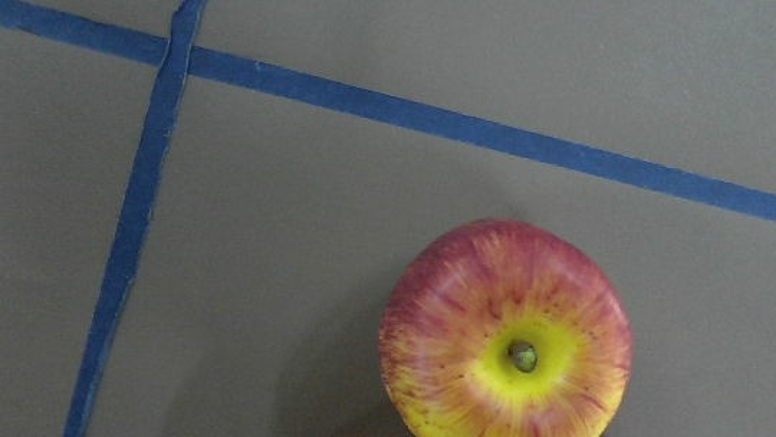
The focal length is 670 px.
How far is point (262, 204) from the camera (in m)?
0.22
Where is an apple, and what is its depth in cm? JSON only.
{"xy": [506, 334], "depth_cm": 18.0}
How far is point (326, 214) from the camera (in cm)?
22.5
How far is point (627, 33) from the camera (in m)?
0.24
